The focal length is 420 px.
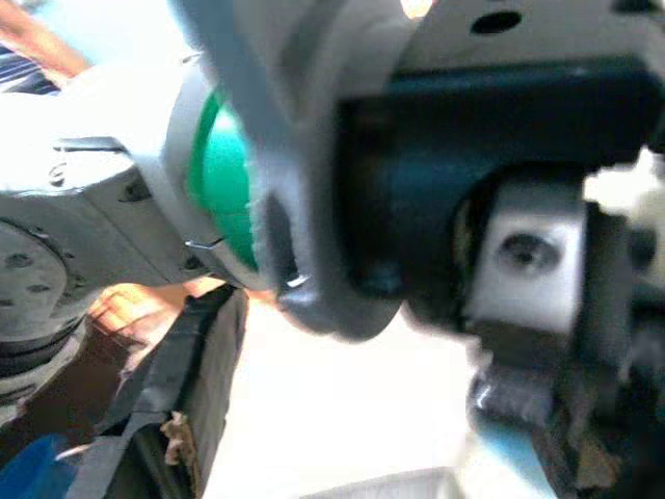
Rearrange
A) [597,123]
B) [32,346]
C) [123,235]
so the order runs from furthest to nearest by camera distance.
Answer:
[32,346] → [123,235] → [597,123]

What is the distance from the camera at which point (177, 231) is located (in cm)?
10.1

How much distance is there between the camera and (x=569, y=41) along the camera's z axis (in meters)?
0.063

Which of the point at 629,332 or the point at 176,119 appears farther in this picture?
the point at 176,119

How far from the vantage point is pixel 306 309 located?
7.6 centimetres

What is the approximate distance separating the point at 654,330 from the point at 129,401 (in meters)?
0.085

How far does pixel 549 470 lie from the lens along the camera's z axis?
0.073 meters

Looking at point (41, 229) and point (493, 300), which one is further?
point (41, 229)

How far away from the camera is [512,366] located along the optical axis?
2.58 inches

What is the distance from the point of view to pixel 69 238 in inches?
4.39

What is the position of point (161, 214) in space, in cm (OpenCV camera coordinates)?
(-4.1, -0.7, 10.3)

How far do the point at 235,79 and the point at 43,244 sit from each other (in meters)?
0.084

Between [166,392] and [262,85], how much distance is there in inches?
2.00

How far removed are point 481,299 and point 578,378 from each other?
21mm

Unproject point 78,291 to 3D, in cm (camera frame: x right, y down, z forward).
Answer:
(-7.9, 1.5, 13.2)

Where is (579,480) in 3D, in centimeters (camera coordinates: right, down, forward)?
(4.7, 4.5, 7.9)

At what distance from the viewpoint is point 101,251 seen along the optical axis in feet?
0.376

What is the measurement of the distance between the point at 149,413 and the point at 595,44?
0.087 metres

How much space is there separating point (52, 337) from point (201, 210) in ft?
0.356

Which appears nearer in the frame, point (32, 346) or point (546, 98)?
point (546, 98)

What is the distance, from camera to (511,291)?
62mm

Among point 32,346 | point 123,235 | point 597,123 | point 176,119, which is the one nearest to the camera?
point 597,123

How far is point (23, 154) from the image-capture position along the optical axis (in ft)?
0.359
